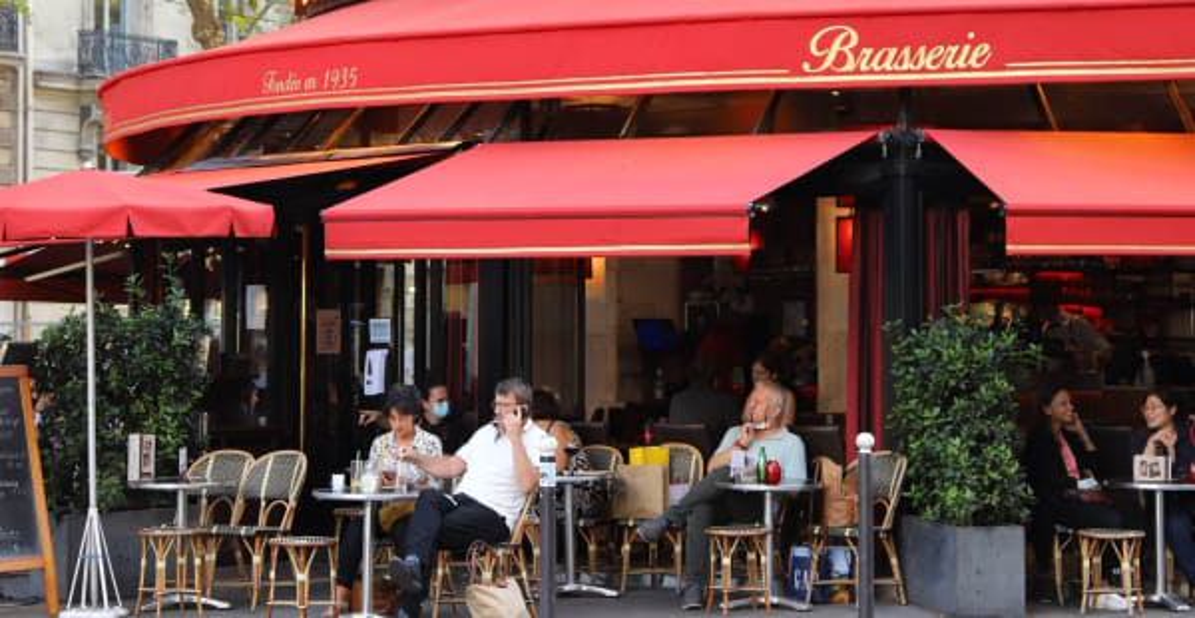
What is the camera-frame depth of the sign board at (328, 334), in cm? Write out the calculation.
Edges: (328, 308), (328, 355)
Physical size across the line of sight ~ 36.6 cm
Size in pixels = 355 - 308 = 47 px
Focal length ~ 1920 px
Distance from the camera = focal length * physical size / size in pixels = 1920 * 36.6 / 47 = 1495.1 cm
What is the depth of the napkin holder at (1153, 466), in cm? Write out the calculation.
Edges: (1132, 468), (1170, 468)
Physical size across the line of sight ~ 23.5 cm
Size in pixels = 1170 - 1132 = 38 px
Distance from the camera = focal length * physical size / size in pixels = 1920 * 23.5 / 38 = 1187.4 cm
